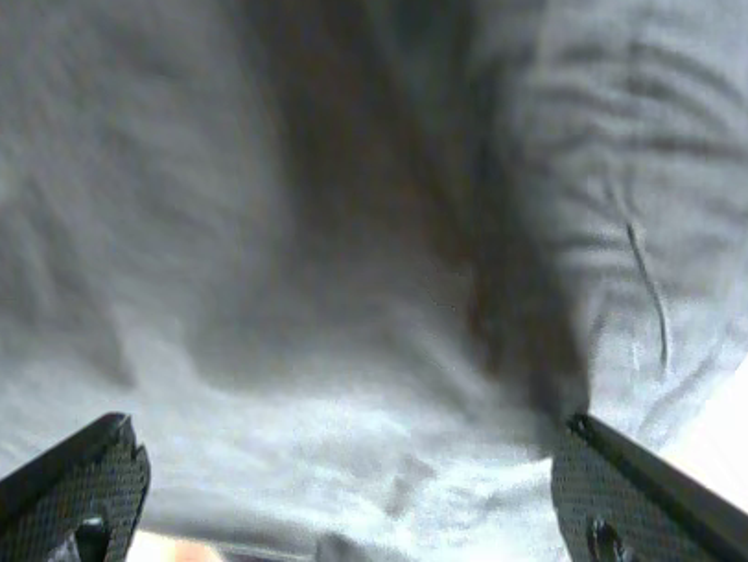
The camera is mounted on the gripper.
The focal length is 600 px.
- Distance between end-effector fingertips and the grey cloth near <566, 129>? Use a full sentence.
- From the fingertips, the distance to the grey cloth near <566, 129> comes to 75 millimetres.
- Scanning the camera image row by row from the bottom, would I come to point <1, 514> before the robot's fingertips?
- Yes.
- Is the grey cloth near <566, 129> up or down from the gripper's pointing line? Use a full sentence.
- In gripper coordinates, the vertical direction toward the grey cloth near <566, 129> is up.
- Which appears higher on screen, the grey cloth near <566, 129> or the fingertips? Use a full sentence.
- In the picture, the grey cloth near <566, 129> appears higher than the fingertips.
